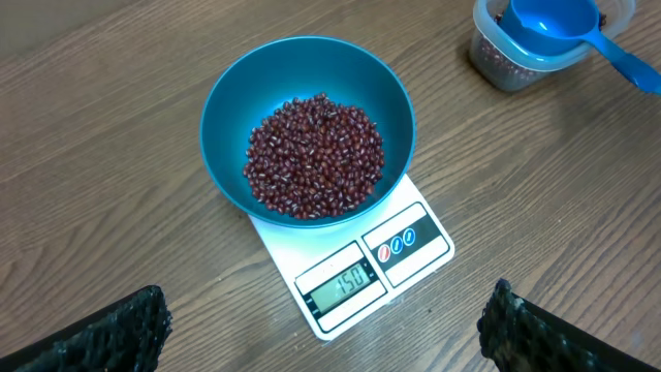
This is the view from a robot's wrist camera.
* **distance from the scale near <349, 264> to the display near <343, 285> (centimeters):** 2.0
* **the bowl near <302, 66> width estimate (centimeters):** 16.8
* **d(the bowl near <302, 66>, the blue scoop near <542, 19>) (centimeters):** 29.4
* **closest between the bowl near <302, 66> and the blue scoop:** bowl
